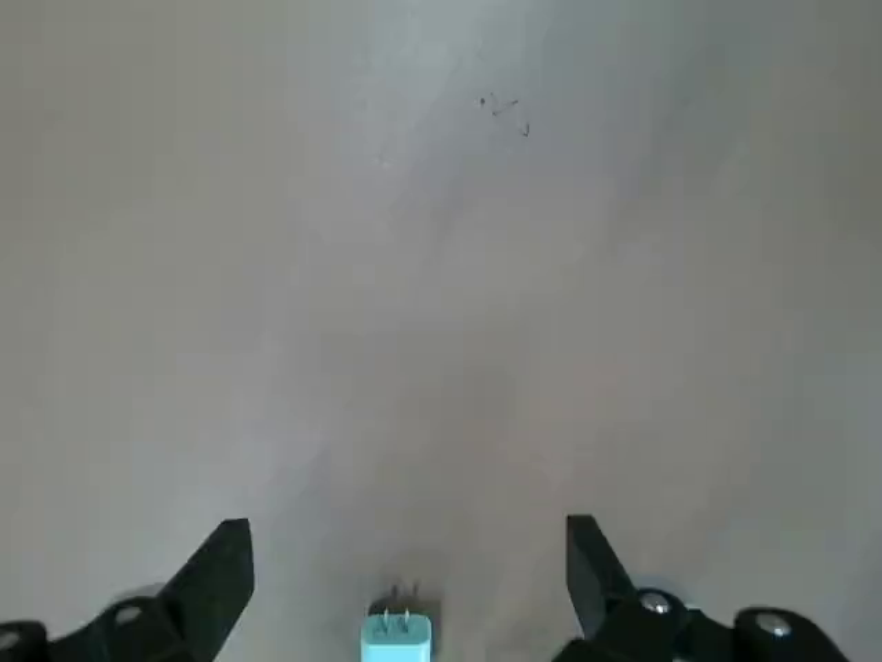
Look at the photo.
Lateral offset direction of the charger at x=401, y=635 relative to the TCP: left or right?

left

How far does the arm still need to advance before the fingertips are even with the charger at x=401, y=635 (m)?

0.150

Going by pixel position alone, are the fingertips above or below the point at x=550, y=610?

above

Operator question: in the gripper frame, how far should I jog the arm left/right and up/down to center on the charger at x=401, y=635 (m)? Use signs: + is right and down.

(-0.017, 0.147)

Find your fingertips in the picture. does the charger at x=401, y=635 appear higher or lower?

lower

